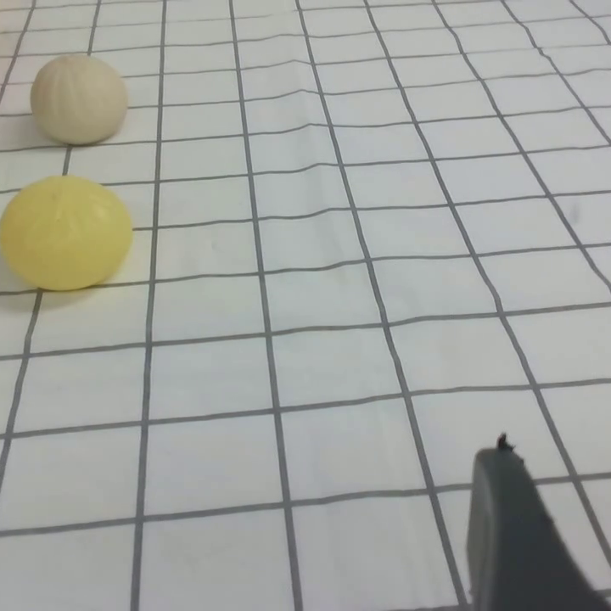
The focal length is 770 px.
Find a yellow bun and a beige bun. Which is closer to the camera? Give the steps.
Yellow bun: pixel (66, 233), depth ≈ 31.6 cm
Beige bun: pixel (79, 98), depth ≈ 41.1 cm
Compare the depths: 31.6 < 41.1
Closer: yellow bun
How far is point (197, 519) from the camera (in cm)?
25.4
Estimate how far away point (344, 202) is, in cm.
38.0
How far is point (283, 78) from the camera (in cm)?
47.5
